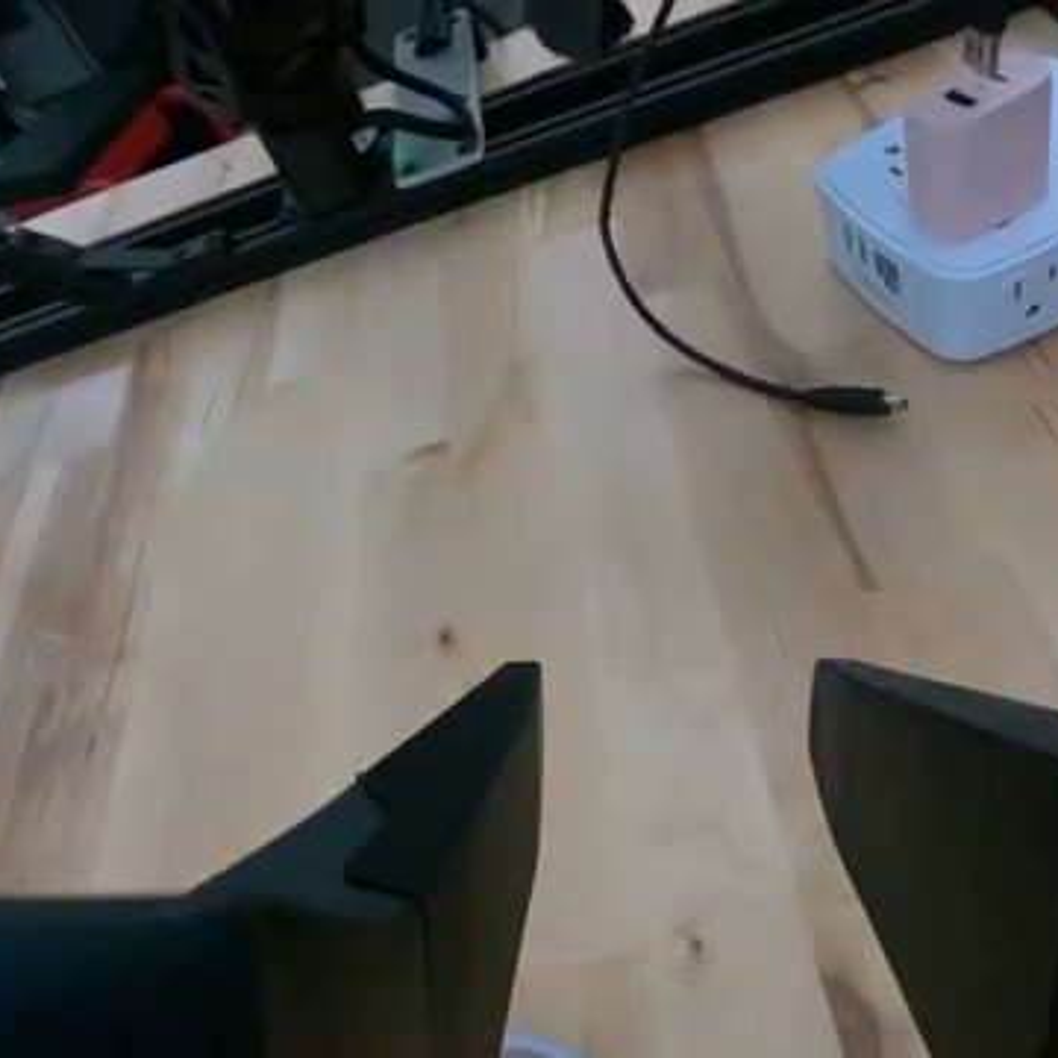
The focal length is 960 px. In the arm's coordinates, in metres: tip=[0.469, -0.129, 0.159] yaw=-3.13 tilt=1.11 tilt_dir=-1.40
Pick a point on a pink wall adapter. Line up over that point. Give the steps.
Pink wall adapter: pixel (977, 148)
Where the gripper would land: (831, 1044)
Offset right in the picture: about 0.093 m
Offset up in the picture: about 0.225 m
Picture right, in the arm's axes = (cos(yaw), sin(yaw)) = (cos(-3.13), sin(-3.13)) = (-1.000, -0.012)
Picture up, in the arm's axes = (-sin(yaw), cos(yaw)) = (0.012, -1.000)
Move = offset right * picture right + offset up * picture up = 0.093 * (-1.000, -0.012) + 0.225 * (0.012, -1.000) = (-0.090, -0.226) m
New position = tip + move = (0.469, -0.129) + (-0.090, -0.226) = (0.379, -0.355) m
Distance to move = sqrt((-0.090)^2 + (-0.226)^2) = 0.243 m
Already lined up (within 0.02 m)? 0.243 >= 0.02, so no
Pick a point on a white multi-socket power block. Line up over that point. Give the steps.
White multi-socket power block: pixel (1021, 230)
Where the gripper would land: (831, 1044)
Offset right in the picture: about 0.106 m
Offset up in the picture: about 0.220 m
Picture right, in the arm's axes = (cos(yaw), sin(yaw)) = (cos(-3.13), sin(-3.13)) = (-1.000, -0.012)
Picture up, in the arm's axes = (-sin(yaw), cos(yaw)) = (0.012, -1.000)
Move = offset right * picture right + offset up * picture up = 0.106 * (-1.000, -0.012) + 0.220 * (0.012, -1.000) = (-0.103, -0.221) m
New position = tip + move = (0.469, -0.129) + (-0.103, -0.221) = (0.366, -0.350) m
Distance to move = sqrt((-0.103)^2 + (-0.221)^2) = 0.244 m
Already lined up (within 0.02 m)? 0.244 >= 0.02, so no
